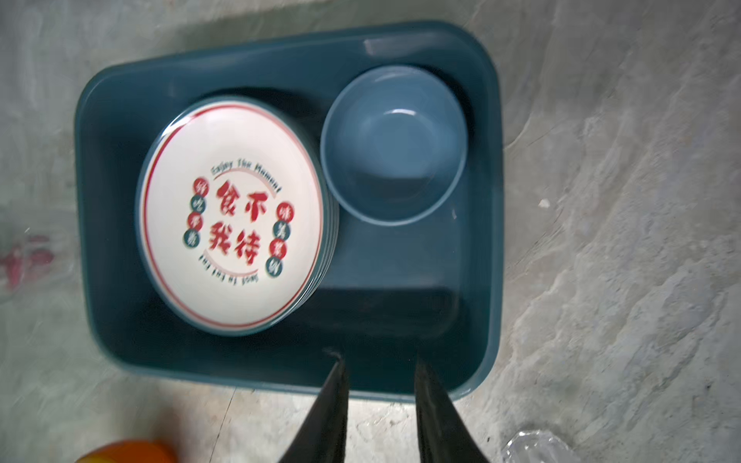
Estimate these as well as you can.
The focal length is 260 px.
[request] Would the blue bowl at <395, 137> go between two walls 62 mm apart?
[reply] Nope
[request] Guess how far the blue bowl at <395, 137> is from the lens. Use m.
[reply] About 0.238 m.
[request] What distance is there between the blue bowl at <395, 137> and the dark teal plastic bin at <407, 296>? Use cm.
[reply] ~14.0 cm
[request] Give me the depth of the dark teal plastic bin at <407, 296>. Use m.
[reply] Close to 0.250 m.
